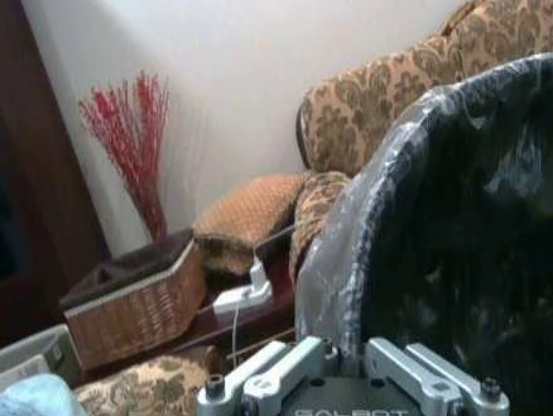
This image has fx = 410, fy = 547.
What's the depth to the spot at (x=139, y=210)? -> 2.0m.
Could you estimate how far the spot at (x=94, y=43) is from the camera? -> 2.1m.
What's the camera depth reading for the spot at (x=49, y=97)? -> 2.1m.
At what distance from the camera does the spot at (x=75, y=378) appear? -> 1.6m.
